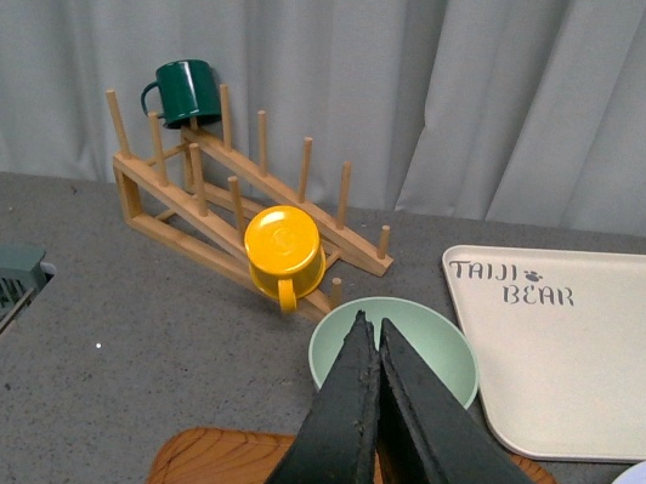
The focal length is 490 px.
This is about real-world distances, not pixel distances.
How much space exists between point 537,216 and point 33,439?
24.71 inches

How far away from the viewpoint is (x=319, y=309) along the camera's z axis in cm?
47.8

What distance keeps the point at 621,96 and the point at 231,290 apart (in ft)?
1.654

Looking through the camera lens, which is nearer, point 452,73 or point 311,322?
point 311,322

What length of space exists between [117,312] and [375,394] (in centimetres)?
46.6

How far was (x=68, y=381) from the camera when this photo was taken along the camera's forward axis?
1.369 ft

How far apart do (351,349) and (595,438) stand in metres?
0.414

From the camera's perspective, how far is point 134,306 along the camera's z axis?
497 mm

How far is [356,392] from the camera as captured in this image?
0.075 metres

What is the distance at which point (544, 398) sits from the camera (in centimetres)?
43.3

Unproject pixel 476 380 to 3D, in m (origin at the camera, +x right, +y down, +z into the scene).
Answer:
(0.121, 0.109, 0.379)

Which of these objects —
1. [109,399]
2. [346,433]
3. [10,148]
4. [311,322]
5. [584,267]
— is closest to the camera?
[346,433]

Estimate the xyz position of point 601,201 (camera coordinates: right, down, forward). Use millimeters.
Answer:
(375, -54, 649)

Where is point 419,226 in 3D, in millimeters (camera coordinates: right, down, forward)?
(130, -21, 657)

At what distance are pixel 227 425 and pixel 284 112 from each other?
1.261ft

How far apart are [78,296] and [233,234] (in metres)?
0.176

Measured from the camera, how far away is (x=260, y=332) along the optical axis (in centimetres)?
47.6

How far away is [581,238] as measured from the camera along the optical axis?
66.1cm

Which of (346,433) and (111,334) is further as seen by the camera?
(111,334)

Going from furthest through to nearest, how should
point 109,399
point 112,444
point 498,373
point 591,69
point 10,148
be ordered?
point 10,148, point 591,69, point 498,373, point 109,399, point 112,444

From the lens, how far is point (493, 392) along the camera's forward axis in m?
0.432

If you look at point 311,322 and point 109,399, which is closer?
point 109,399

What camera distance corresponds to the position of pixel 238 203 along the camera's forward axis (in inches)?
18.39
